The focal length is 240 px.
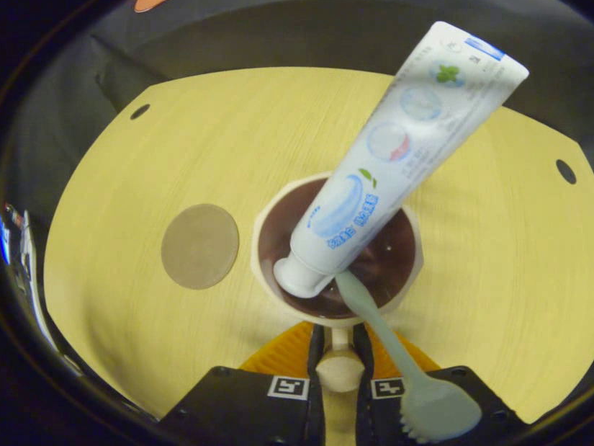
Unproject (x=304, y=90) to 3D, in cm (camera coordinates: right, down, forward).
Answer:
(0.1, -21.5, 28.2)

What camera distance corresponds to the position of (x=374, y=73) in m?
0.288

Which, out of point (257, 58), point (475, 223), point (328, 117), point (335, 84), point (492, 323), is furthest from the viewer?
point (257, 58)

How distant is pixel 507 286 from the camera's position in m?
0.140

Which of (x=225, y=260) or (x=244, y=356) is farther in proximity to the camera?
(x=225, y=260)

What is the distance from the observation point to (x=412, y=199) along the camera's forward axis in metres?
0.195

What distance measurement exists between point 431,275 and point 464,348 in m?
0.086

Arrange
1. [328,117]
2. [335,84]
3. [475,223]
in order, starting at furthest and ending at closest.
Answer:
[335,84], [328,117], [475,223]

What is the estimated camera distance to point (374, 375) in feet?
0.226

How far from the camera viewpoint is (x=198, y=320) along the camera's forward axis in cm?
18.0

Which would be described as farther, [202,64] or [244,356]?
[202,64]

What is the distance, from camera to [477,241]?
0.165 metres

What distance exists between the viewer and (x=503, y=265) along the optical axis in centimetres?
15.0

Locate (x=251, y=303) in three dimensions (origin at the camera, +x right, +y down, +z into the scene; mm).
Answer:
(-40, 75, 180)

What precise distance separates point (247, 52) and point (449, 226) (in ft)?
1.515

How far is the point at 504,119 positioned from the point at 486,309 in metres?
0.329

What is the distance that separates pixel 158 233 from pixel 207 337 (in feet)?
0.434

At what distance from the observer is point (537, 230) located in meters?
0.150

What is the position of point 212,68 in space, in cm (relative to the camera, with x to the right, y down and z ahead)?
(-20.5, -36.3, 36.5)

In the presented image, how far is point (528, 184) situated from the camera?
0.172 m

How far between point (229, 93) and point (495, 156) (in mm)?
407

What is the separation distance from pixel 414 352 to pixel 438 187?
178 mm

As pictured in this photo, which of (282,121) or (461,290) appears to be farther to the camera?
(282,121)
